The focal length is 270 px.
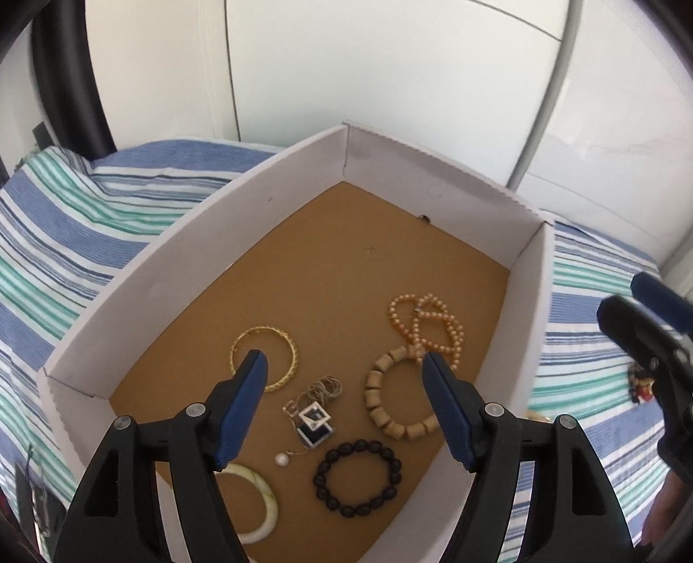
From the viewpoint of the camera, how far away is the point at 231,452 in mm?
67

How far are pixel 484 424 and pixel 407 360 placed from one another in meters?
0.185

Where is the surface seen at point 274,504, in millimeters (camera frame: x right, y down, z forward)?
(-57, 180, 160)

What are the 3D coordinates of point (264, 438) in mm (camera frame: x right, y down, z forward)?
(-71, 135, 200)

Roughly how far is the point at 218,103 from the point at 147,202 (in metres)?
0.197

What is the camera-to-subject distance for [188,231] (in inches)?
8.52

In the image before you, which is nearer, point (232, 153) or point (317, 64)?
point (317, 64)

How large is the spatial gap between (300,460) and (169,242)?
0.219 m

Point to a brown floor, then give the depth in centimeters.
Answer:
(328,275), 30.5 centimeters

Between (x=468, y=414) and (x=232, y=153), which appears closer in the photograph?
(x=468, y=414)

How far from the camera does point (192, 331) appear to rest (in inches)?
9.82

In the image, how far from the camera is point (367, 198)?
1.279 ft

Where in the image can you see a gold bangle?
[294,358]

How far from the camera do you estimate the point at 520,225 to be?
283mm

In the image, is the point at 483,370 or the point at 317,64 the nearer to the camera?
the point at 483,370

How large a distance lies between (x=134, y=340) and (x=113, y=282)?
7.2 centimetres

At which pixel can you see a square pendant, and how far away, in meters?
(315, 419), 0.205 meters

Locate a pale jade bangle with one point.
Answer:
(257,505)

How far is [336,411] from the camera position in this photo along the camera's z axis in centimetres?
22.0

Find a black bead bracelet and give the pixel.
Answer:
[357,476]

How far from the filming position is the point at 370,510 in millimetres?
166

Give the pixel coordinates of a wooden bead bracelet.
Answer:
[392, 397]

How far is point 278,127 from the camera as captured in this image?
1.305 ft
